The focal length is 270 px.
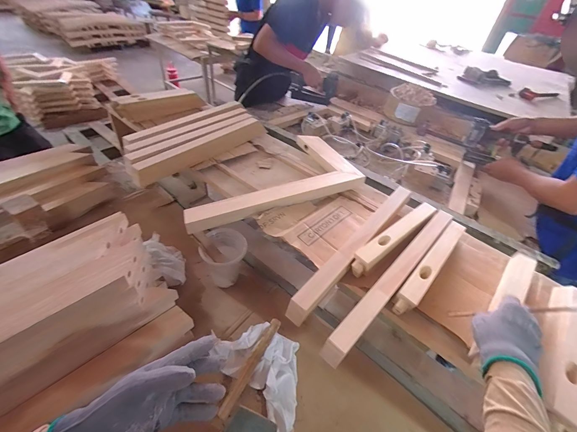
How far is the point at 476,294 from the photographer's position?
49.9 cm

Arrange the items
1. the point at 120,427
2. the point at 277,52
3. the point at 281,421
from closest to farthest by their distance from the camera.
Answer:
the point at 120,427 → the point at 281,421 → the point at 277,52

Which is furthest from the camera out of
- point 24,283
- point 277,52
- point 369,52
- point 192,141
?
point 369,52

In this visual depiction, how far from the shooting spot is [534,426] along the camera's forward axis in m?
0.249

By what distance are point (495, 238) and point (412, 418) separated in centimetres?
53.6

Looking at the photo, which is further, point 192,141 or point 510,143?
point 510,143

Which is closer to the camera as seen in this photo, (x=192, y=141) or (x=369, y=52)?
(x=192, y=141)

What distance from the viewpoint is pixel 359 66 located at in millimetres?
1705

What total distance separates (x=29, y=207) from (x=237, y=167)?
1.791ft

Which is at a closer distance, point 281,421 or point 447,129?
point 281,421

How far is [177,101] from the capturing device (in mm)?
982

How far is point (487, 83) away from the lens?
173.4 cm

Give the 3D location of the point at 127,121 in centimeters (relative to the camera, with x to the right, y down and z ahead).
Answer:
(-55.7, -32.9, 93.2)

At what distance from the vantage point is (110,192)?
3.219 feet

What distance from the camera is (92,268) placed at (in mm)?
424

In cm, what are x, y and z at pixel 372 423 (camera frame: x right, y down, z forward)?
(17.6, 43.1, 56.0)

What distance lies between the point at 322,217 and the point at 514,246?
1.950 feet

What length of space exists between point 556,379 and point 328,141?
3.634ft

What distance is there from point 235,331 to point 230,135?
1.811 ft

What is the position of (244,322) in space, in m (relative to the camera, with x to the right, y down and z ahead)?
(-0.115, 0.278, 0.704)

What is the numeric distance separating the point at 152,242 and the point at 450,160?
1263mm

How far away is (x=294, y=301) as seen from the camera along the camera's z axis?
0.408 metres

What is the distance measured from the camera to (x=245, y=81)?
58.91 inches
